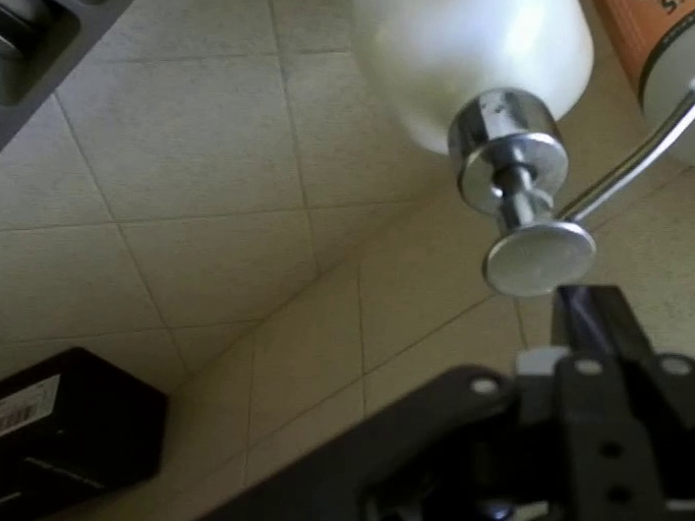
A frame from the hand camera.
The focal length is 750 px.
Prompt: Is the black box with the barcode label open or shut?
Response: The black box looks shut.

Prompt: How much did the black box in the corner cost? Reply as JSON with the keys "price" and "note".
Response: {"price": null, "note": "The photo doesn't show what the black box cost, so I can't tell."}

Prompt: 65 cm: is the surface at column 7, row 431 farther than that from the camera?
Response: No

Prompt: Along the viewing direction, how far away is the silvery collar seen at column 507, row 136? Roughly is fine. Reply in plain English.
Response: The depth is 19 cm.

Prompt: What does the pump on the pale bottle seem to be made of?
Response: Shiny metal, or metal-look plastic

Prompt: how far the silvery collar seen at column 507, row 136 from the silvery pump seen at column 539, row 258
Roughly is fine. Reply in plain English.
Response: I get 3 cm.

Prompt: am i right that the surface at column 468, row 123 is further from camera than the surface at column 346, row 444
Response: Yes

